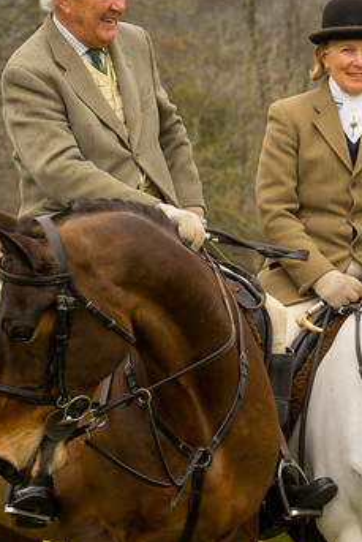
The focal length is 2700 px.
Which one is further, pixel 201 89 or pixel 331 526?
pixel 201 89

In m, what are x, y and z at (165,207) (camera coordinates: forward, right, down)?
(10.17, -0.06, -0.24)

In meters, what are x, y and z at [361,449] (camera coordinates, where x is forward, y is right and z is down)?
(10.68, 0.71, 0.71)

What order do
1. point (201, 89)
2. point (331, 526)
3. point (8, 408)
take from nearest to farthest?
point (8, 408)
point (331, 526)
point (201, 89)

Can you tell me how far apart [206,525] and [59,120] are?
1815mm

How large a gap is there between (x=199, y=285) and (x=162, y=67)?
36.7 m

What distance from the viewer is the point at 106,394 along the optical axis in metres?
9.65

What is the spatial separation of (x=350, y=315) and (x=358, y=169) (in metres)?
1.10

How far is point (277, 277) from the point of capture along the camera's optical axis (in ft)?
42.1

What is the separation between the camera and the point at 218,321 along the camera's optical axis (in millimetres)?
10043

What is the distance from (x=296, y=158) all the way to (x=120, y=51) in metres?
1.44

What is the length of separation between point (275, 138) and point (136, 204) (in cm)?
286

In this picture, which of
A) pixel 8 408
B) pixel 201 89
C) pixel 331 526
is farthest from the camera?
pixel 201 89

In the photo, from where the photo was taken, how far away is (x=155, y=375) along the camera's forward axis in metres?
9.88

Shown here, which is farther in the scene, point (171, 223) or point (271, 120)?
point (271, 120)

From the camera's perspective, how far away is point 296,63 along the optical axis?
54.9m

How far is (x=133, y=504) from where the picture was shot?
993cm

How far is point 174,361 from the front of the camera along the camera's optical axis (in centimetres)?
987

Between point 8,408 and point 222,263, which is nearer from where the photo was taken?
point 8,408

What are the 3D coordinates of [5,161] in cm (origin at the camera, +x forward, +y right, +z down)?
(5198, -336, -208)

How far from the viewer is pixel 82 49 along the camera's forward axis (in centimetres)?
1126

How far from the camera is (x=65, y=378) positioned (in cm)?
876

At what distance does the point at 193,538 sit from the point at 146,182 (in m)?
1.89
